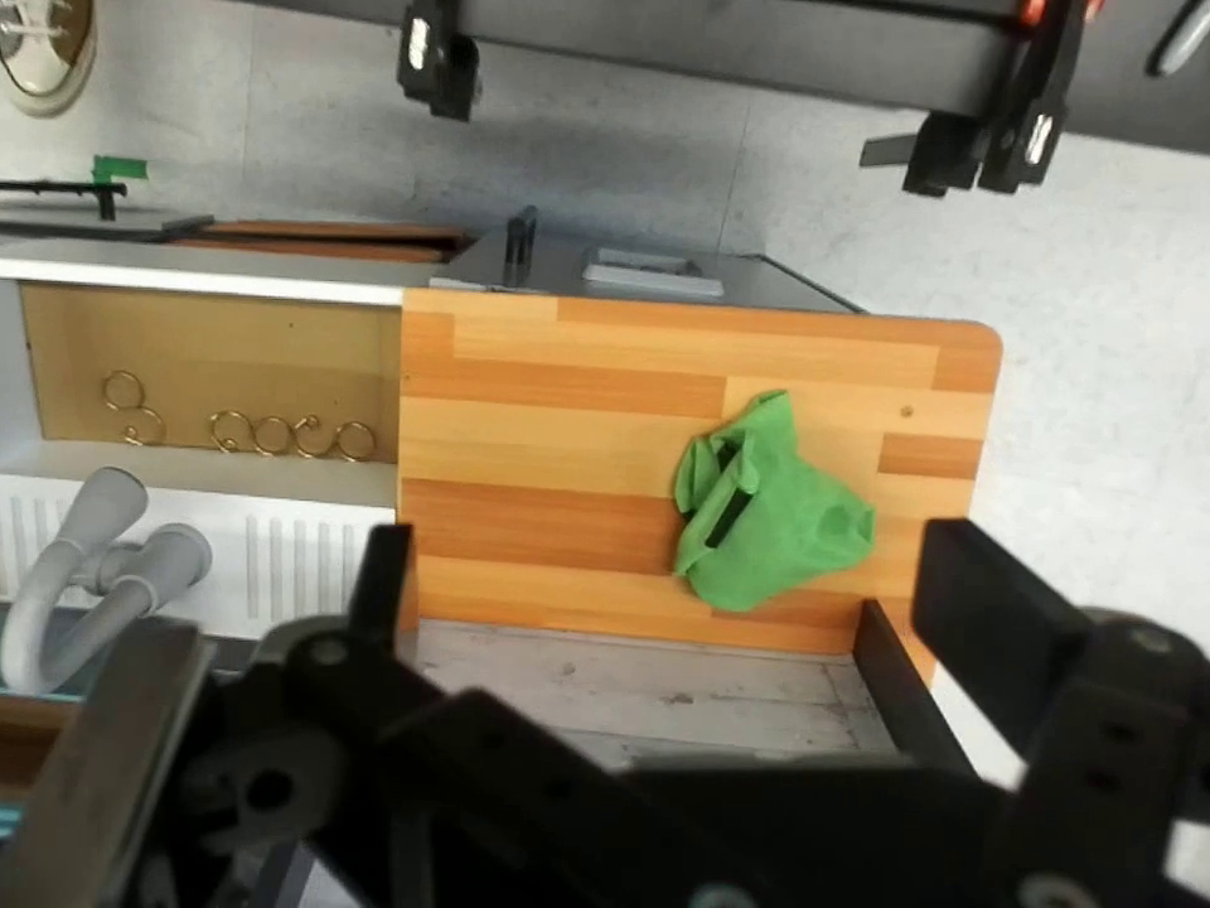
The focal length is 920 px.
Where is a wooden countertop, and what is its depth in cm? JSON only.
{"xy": [546, 454], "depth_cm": 66.0}
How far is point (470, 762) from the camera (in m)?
0.094
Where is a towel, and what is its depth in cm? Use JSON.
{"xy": [787, 527], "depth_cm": 64.3}
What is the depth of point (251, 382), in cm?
76.2
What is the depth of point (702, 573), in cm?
66.3
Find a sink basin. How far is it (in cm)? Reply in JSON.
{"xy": [217, 367], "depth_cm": 76.0}
